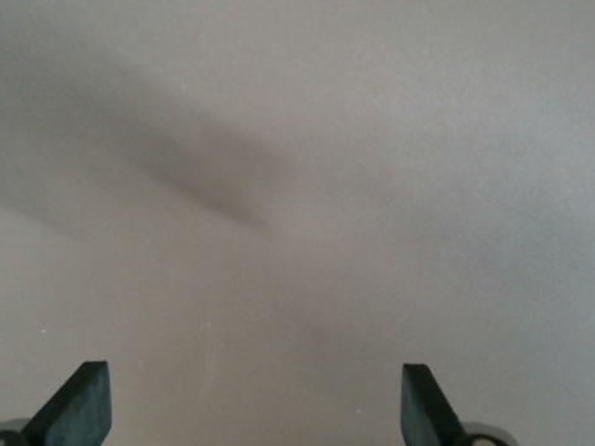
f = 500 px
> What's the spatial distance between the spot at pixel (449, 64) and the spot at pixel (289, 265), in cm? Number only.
12.3
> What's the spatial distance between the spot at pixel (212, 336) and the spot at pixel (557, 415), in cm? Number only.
21.1
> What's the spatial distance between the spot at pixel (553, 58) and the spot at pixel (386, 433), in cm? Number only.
22.4
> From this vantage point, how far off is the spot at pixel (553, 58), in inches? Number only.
9.0
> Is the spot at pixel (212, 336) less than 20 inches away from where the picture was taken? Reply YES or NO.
YES
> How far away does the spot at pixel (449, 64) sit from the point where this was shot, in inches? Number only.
8.9
